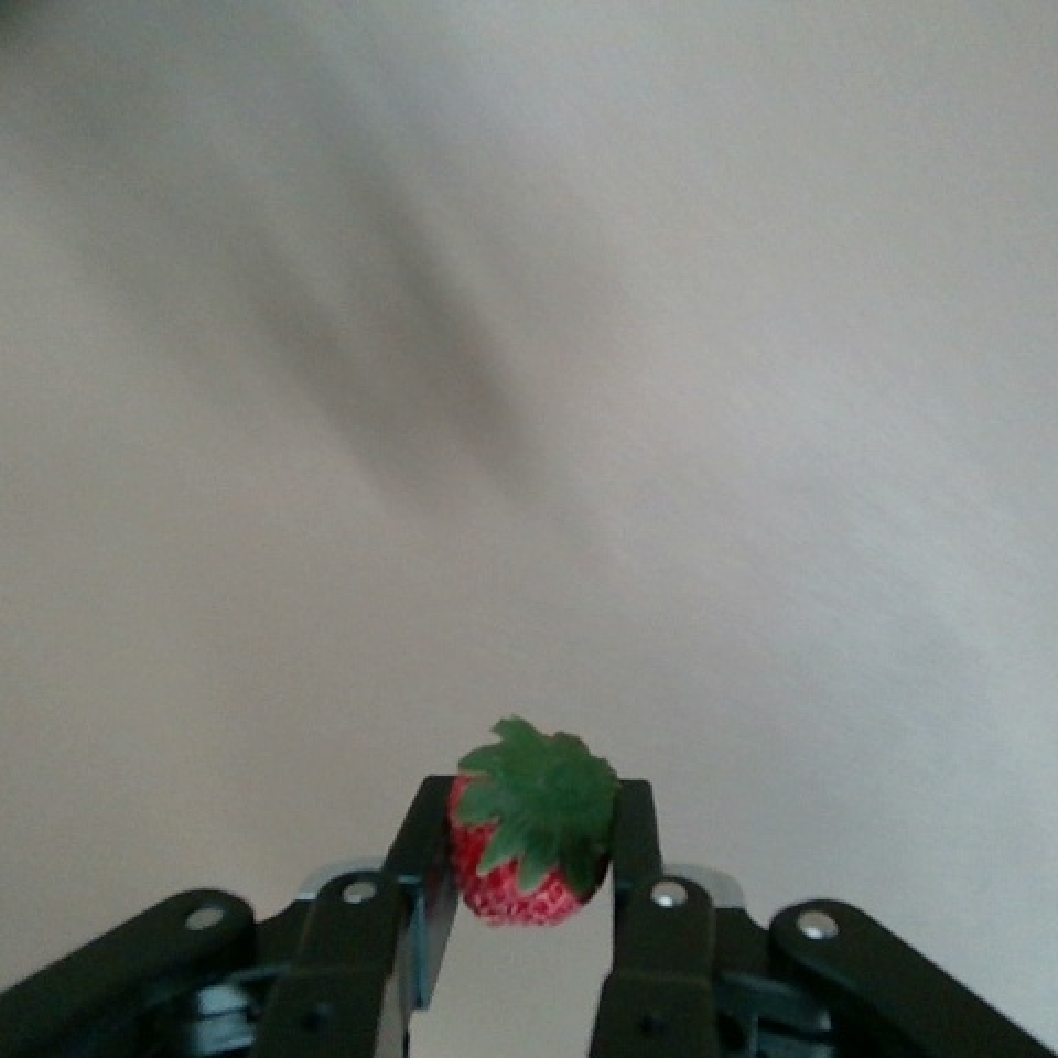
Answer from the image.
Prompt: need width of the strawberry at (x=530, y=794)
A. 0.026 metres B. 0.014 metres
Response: A

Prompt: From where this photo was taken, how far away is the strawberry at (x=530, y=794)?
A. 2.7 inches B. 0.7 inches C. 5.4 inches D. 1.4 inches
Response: C

